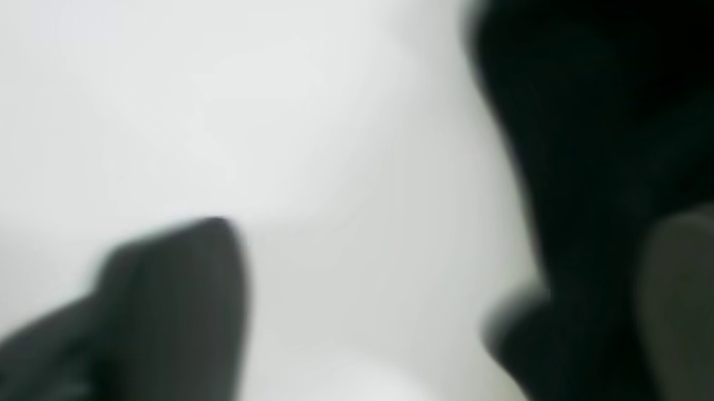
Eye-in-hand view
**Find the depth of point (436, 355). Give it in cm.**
16.5 cm.

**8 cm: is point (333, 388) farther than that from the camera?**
Yes.

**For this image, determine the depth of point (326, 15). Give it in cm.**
16.8 cm.

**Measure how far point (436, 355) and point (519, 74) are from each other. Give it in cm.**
6.6 cm.

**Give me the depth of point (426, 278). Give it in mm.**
165 mm.

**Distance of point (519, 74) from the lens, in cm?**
13.6 cm.

